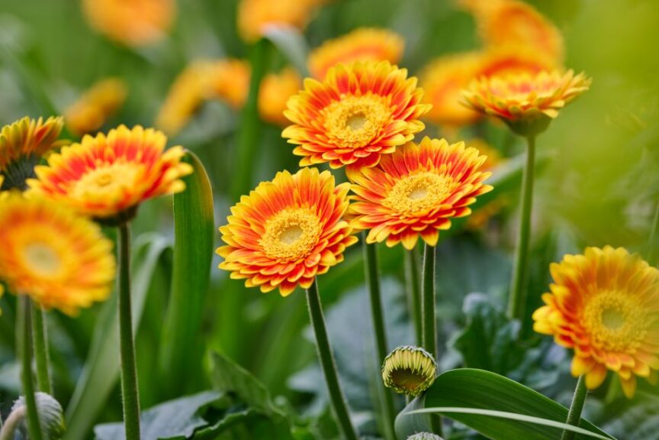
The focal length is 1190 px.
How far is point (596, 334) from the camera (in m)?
0.600
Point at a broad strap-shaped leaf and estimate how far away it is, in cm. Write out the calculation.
Position in the image: (187, 284)
Edges: (178, 394), (198, 160)
Size in the image = sqrt((198 - 178)**2 + (394 - 160)**2) = 235 px
Real size ~ 15.5 cm
Distance = focal length * real size / size in the image = 1190 * 15.5 / 235 = 78.5 cm
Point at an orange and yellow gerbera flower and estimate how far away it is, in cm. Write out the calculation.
Position in the image: (112, 173)
Edges: (30, 186), (187, 163)
Size in the image = sqrt((187 - 30)**2 + (186 - 163)**2) = 159 px
Real size ~ 8.4 cm
Distance = focal length * real size / size in the image = 1190 * 8.4 / 159 = 62.9 cm
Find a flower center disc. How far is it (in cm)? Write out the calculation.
Position in the image: (419, 192)
Edges: (385, 202), (455, 182)
Size in the image = sqrt((455 - 385)**2 + (202 - 182)**2) = 73 px
Real size ~ 4.0 cm
Distance = focal length * real size / size in the image = 1190 * 4.0 / 73 = 65.2 cm
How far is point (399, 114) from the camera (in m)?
0.668
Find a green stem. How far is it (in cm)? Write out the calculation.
Position in the image: (523, 238)
Edges: (515, 318), (532, 136)
Size in the image = sqrt((532 - 515)**2 + (318 - 136)**2) = 183 px
Real size ~ 11.9 cm
Distance = focal length * real size / size in the image = 1190 * 11.9 / 183 = 77.4 cm
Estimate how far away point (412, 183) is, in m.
0.651
